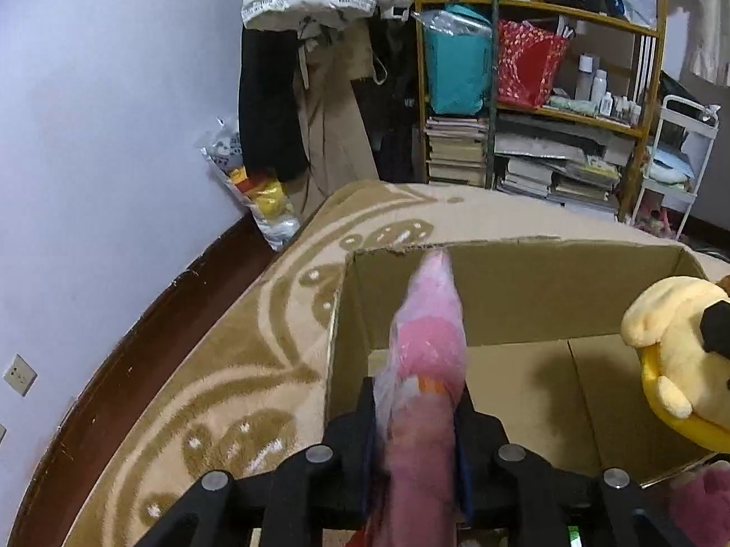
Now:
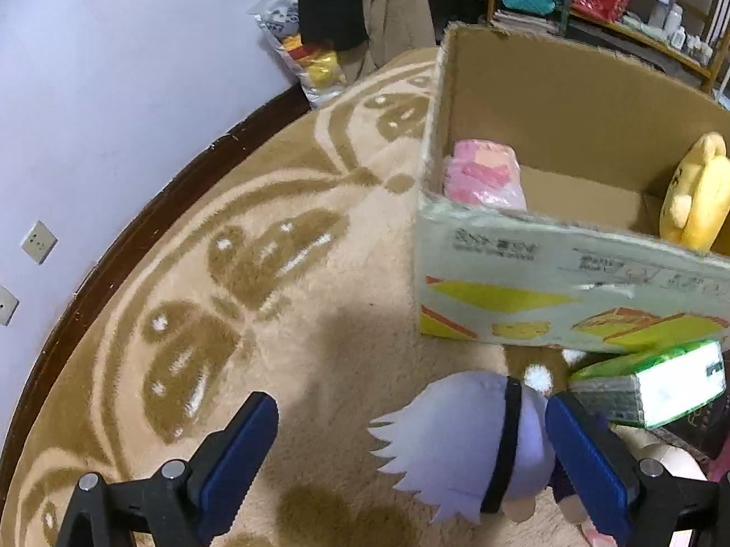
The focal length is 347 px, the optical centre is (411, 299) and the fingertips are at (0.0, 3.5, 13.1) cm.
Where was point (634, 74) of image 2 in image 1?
[540, 250]
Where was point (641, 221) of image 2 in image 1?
[568, 373]
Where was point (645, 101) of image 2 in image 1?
[555, 269]
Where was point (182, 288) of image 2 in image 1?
[167, 482]
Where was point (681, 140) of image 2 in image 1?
[599, 289]
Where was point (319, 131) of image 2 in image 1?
[261, 317]
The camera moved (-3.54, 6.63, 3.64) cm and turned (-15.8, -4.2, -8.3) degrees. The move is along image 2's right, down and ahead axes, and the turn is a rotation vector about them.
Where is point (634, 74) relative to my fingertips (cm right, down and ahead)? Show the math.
In image 1: (540, 250)
Lens distortion: too large to triangulate
Depth ≈ 14.2 cm
Right of the camera ≈ 13.4 cm
Down from the camera ≈ -13.5 cm
From the fingertips = (right, down, depth) - fingertips = (13.4, -13.5, 14.2) - (0.0, 3.5, 13.1) = (13.4, -17.0, 1.1) cm
Would closing now pinch that exact spot? no
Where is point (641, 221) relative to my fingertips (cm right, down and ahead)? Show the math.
In image 1: (568, 373)
Lens distortion: too large to triangulate
Depth ≈ 21.7 cm
Right of the camera ≈ 17.5 cm
Down from the camera ≈ -6.0 cm
From the fingertips = (right, down, depth) - fingertips = (17.5, -6.0, 21.7) - (0.0, 3.5, 13.1) = (17.5, -9.5, 8.6) cm
Would closing now pinch that exact spot? no
